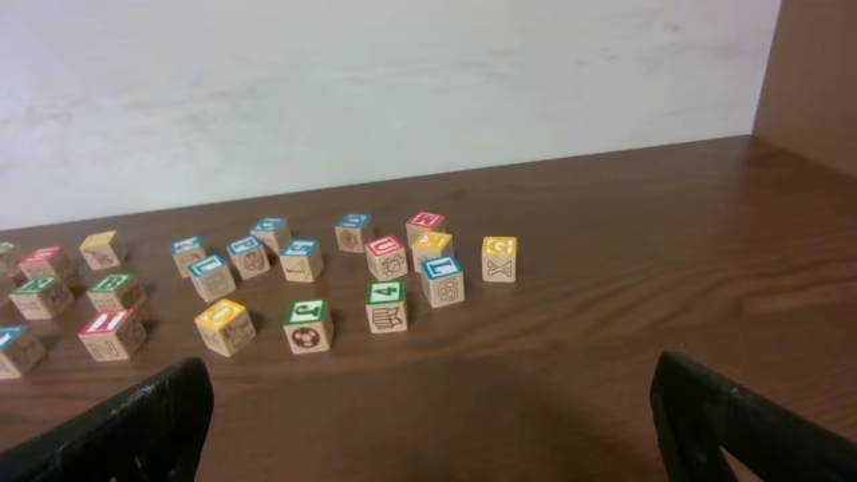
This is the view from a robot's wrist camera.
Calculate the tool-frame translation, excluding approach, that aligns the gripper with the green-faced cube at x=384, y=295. The in-plane displacement from the gripper axis to the green-faced cube at x=384, y=295 amounts to 33 mm left and 115 mm down.
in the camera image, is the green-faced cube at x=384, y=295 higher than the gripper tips Yes.
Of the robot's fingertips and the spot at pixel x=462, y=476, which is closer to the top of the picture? The robot's fingertips are nearer the top of the picture than the spot at pixel x=462, y=476.
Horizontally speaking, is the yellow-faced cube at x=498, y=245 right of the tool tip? yes
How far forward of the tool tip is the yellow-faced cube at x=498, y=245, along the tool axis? The yellow-faced cube at x=498, y=245: 286 mm.
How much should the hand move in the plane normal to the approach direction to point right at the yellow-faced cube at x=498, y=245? The gripper should go 66 mm right and 98 mm down.
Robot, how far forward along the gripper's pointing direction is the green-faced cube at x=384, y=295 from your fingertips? Estimated 227 mm.
